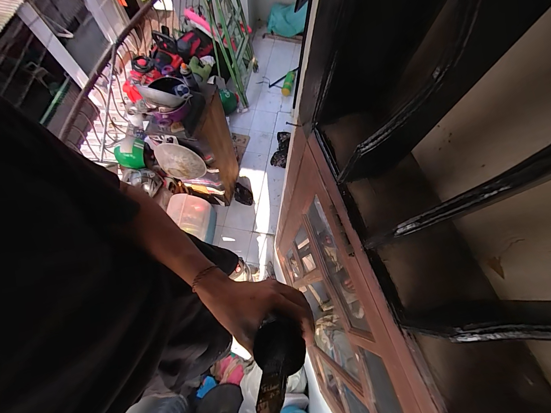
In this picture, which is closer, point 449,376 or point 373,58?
point 449,376

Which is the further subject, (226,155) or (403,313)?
(226,155)

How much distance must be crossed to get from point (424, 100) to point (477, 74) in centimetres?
4.0

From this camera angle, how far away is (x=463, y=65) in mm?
190

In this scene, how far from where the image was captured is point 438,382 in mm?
277

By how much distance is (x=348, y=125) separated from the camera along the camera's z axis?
0.396 metres

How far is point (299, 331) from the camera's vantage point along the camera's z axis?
0.276 metres

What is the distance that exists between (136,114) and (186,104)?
1164 millimetres

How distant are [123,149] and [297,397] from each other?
2.287 m

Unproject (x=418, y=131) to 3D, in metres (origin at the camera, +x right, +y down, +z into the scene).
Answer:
(0.158, -0.083, 0.275)

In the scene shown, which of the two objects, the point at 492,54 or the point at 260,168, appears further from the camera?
the point at 260,168

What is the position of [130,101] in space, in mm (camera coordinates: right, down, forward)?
(-1382, -998, 2358)

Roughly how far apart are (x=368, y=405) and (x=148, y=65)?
2807 millimetres

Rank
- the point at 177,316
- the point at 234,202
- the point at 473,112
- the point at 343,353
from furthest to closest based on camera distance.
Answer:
the point at 234,202 → the point at 343,353 → the point at 177,316 → the point at 473,112

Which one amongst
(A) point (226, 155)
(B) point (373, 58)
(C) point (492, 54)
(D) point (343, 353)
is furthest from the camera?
(A) point (226, 155)

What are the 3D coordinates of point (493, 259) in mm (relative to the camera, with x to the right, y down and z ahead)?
(269, 65, 305)

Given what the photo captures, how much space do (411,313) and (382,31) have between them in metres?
0.361

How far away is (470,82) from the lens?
214mm

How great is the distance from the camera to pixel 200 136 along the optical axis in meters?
1.520

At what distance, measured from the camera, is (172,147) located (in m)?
1.550

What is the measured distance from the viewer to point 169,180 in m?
2.402

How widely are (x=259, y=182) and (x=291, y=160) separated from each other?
2271 mm

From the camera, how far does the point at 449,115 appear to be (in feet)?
1.002
